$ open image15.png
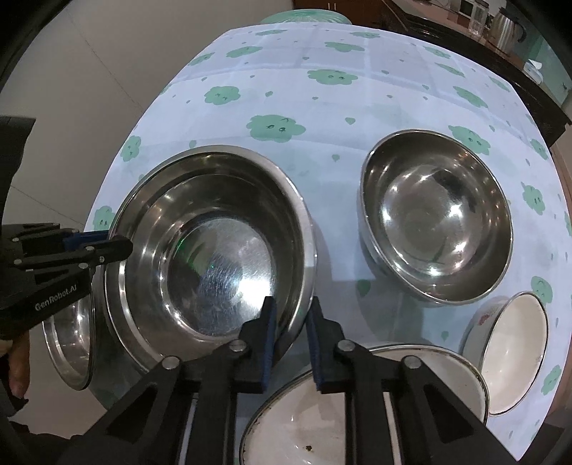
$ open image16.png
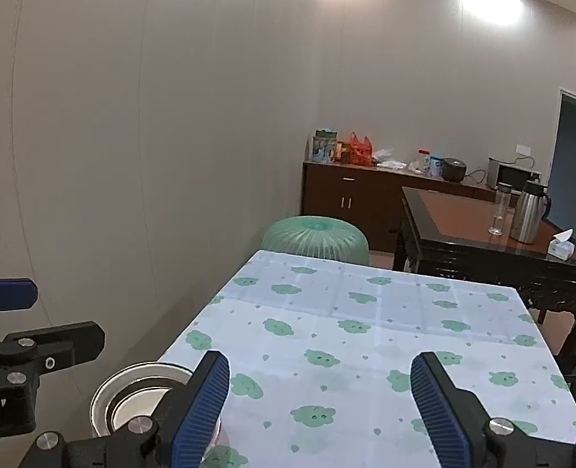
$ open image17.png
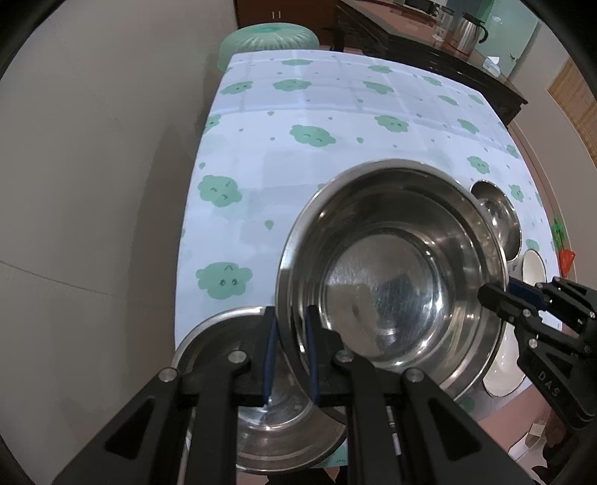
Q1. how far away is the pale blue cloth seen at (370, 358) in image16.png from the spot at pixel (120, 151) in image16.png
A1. About 28.7 inches.

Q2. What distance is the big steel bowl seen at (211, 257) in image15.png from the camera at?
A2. About 7.1 inches.

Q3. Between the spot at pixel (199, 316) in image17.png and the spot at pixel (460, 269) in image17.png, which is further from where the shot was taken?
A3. The spot at pixel (199, 316) in image17.png.

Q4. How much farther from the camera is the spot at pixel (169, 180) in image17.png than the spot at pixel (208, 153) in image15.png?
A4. 20.5 inches.

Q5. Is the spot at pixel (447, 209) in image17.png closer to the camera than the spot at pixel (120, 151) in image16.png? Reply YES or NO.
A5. YES.

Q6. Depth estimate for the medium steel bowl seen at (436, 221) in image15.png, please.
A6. About 5.3 inches.

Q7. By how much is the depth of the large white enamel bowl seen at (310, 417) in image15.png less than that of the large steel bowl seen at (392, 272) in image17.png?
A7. 1.5 inches.

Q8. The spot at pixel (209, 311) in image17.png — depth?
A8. About 9.8 inches.

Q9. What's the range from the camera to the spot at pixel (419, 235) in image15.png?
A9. About 5.3 inches.

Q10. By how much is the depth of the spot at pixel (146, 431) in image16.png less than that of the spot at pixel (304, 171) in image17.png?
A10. 8.9 inches.

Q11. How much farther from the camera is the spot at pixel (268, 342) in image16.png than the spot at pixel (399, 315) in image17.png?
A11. 18.3 inches.

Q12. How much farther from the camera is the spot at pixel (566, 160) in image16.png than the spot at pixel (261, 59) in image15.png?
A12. 100.5 inches.

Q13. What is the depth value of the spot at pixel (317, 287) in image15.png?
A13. About 6.6 inches.

